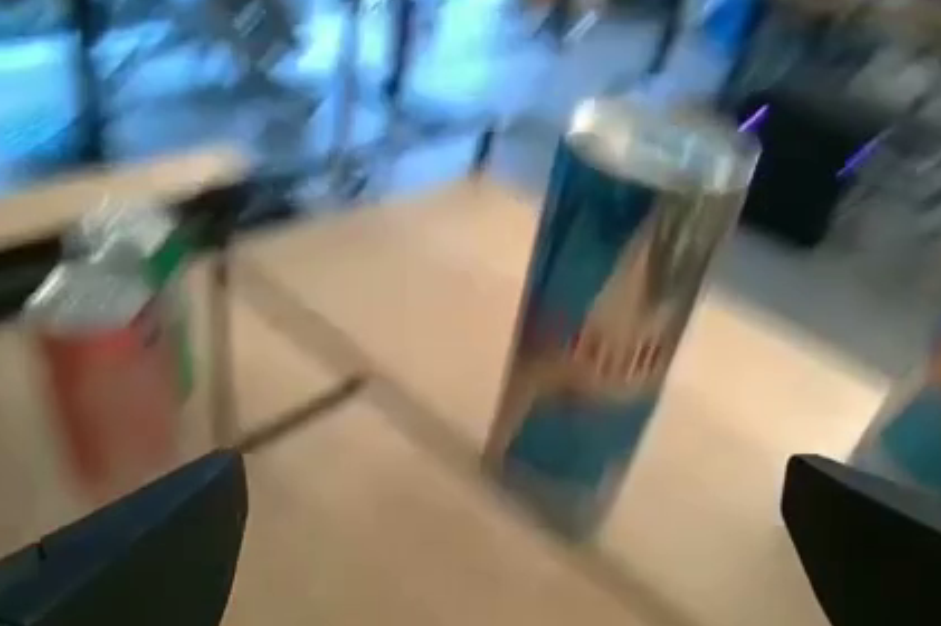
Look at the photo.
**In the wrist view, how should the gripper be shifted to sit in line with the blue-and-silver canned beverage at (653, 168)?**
0.038 m to the right, then 0.035 m up.

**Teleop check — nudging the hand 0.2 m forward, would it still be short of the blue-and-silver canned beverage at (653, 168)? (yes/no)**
No.

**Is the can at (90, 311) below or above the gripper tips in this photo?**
Above.

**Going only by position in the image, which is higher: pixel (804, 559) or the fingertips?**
The fingertips.

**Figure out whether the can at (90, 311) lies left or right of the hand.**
Left.

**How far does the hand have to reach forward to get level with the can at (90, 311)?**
Around 0.243 m.

